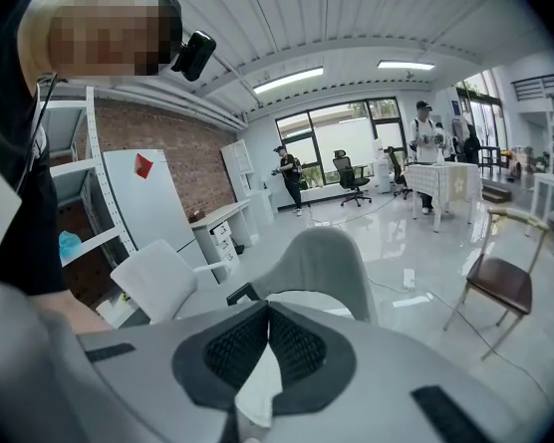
the spot at pixel 273,92 depth from viewpoint: 2.9 m
the spot at pixel 367,267 to the spot at pixel 285,260 dist: 1.1 m
the spot at pixel 367,267 distance from viewpoint: 1.3 m
camera-to-spot at pixel 199,115 distance: 2.3 m
deeper of the spot at pixel 285,260 and the spot at pixel 166,225: the spot at pixel 166,225
